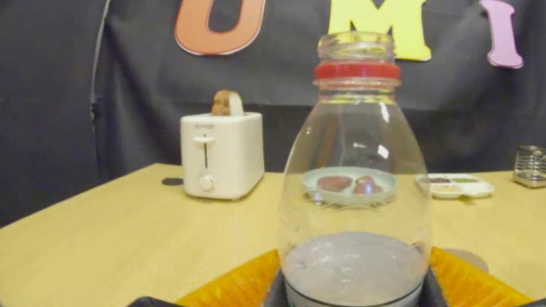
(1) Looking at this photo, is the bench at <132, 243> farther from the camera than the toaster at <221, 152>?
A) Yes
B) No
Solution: B)
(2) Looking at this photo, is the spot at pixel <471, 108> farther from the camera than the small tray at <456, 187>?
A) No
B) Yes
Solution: B)
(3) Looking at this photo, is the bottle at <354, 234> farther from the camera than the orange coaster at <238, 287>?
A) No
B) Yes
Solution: A)
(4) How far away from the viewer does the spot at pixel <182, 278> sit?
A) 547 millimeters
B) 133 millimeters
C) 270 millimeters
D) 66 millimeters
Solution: C)
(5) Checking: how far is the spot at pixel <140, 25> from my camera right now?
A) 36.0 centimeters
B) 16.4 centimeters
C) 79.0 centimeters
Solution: C)
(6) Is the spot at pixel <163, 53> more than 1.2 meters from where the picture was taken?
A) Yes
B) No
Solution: B)
